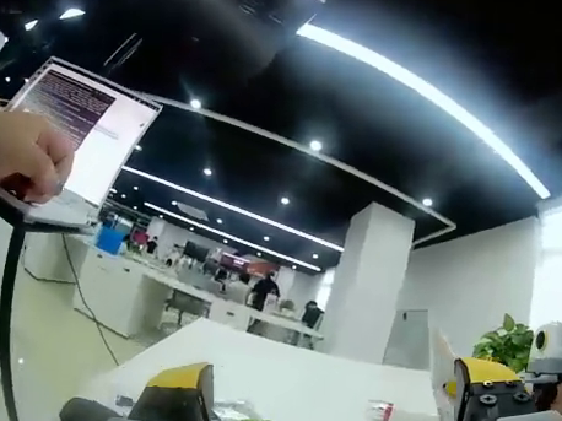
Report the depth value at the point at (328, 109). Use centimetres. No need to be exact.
238

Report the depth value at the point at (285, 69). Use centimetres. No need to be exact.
216

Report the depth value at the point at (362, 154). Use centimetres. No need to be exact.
270

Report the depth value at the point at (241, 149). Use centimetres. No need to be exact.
352

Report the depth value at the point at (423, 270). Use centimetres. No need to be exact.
348

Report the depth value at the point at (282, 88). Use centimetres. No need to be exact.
237

